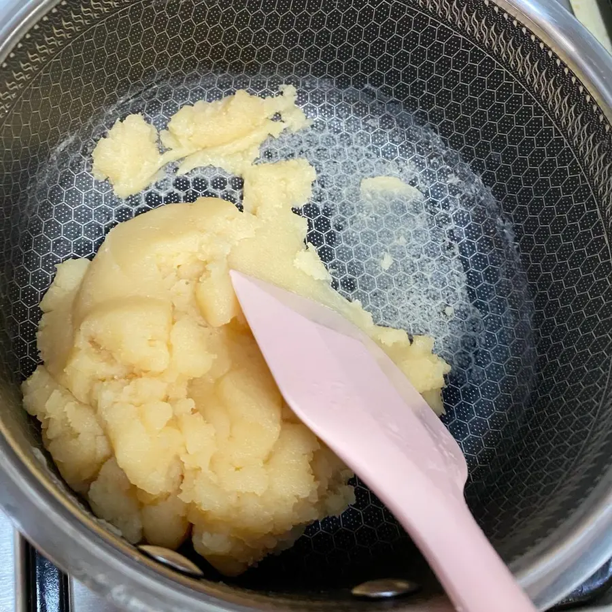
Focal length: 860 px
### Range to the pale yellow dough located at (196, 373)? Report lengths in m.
0.267

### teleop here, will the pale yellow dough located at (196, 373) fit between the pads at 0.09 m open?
No

